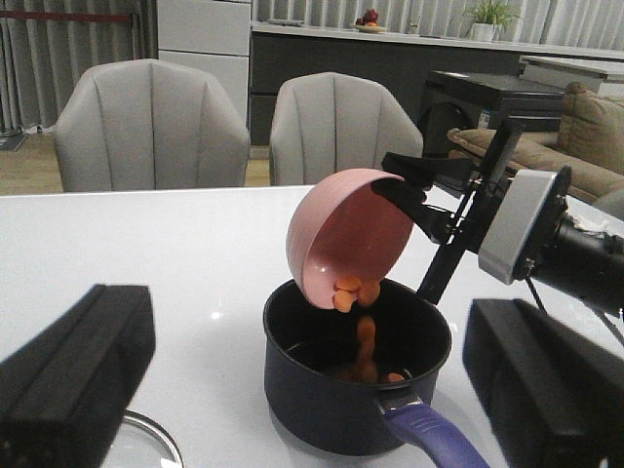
What's the depth to the spot at pixel (508,107)? (in m) Digits only.
=> 1.96
Between the spot at pixel (166,66) and the spot at pixel (427,292), which is further from where the shot was taken?
=> spot at pixel (166,66)
I'd like the distance from the camera to the spot at pixel (369,270). (in m) Digits only.
=> 0.46
